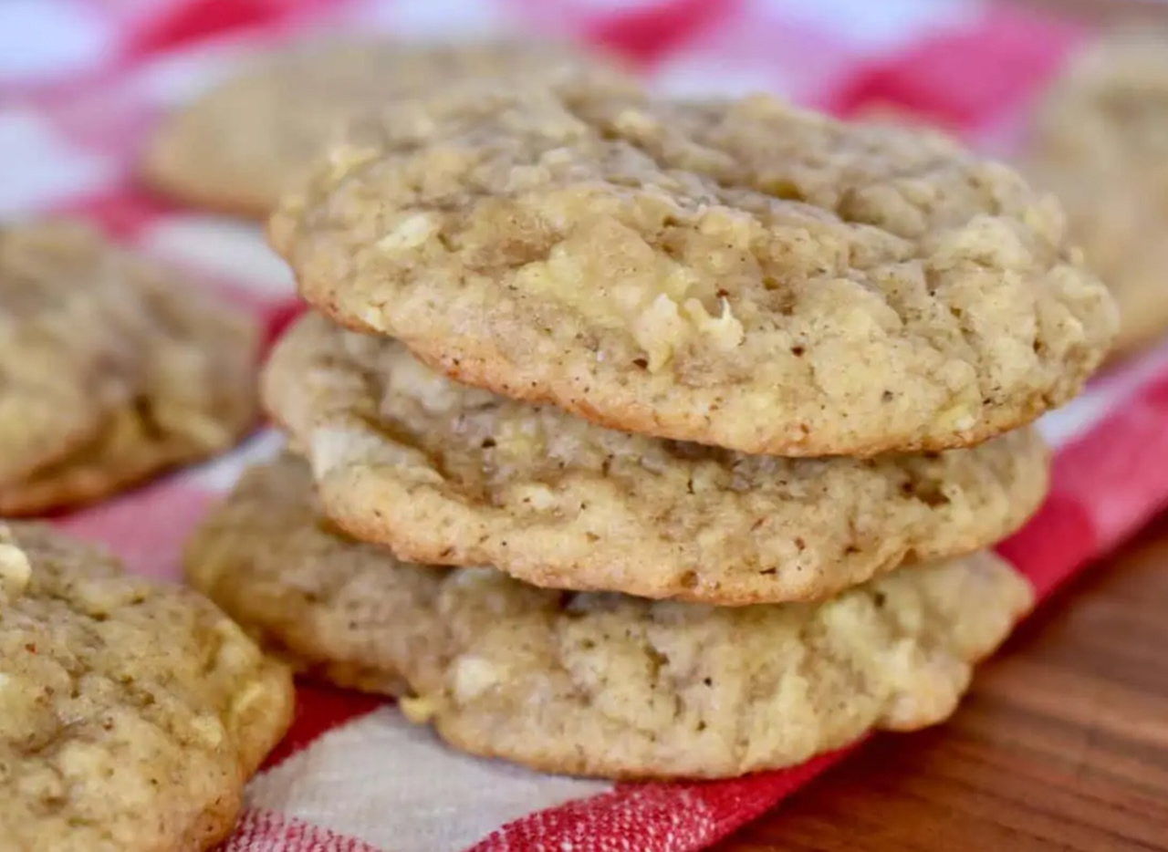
Prompt: distance the blurred background cookie at pixel x=317, y=107 and the top cookie at pixel x=701, y=267
Tell me briefly.
Response: Just about 15.3 centimeters.

Prompt: I want to know how far the blurred background cookie at pixel x=317, y=107 is from the camera. Tell me briefly.
Response: Around 33.0 centimeters.

Prompt: Estimate the true distance between the point at x=109, y=205 and the cookie at pixel x=601, y=644. Answer in a sentence.
Response: I'd say 15.5 centimeters.

Prompt: Identify the one closer to the camera: the top cookie at pixel x=701, y=267 or the point at x=179, y=312. Answer in a sentence.
Response: The top cookie at pixel x=701, y=267 sits closer.

Prompt: Farther one, the cookie at pixel x=601, y=644 or the point at x=225, y=276? Answer in a sentence.
Response: It would be the point at x=225, y=276.

Prompt: Is distance camera to the point at x=12, y=320 smaller than 40 centimeters?
Response: Yes

Prompt: More than 14 centimeters between the camera and the point at x=109, y=205?
Response: Yes

